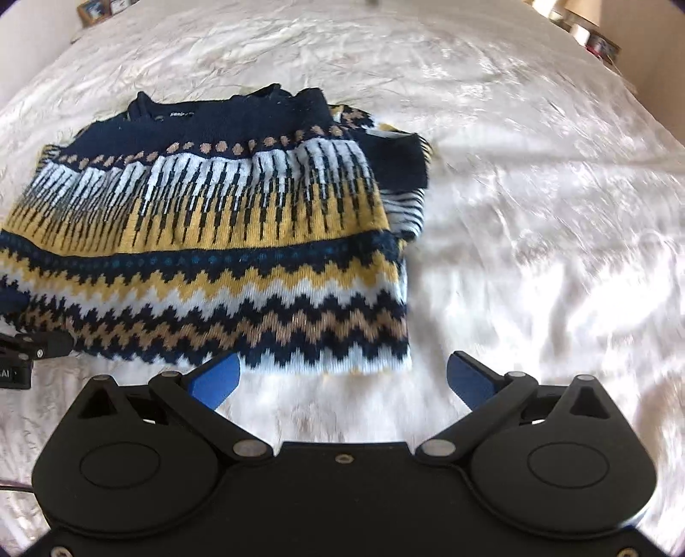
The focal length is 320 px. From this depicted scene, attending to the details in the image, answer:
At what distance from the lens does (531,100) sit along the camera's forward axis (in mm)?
362

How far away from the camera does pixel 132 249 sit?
0.633 feet

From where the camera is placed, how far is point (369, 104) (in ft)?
0.976

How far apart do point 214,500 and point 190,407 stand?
34 millimetres

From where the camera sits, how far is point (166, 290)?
18.1 centimetres

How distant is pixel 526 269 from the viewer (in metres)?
0.211

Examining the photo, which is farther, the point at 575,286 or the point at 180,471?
the point at 575,286

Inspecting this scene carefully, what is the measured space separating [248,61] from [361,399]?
43.0 centimetres

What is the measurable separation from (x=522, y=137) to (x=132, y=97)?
1.629 ft

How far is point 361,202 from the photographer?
0.710ft

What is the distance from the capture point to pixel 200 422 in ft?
0.210

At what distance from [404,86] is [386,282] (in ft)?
0.904

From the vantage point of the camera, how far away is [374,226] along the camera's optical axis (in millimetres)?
207

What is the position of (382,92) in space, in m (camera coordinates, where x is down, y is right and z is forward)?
(-0.216, 0.041, 0.314)

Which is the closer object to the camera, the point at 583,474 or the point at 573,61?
the point at 583,474

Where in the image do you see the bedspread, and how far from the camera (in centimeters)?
[534,236], 22.6 centimeters

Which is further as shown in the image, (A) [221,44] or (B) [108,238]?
(A) [221,44]

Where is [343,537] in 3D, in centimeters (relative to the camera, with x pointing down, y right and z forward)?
(3.7, 0.0, 3.6)
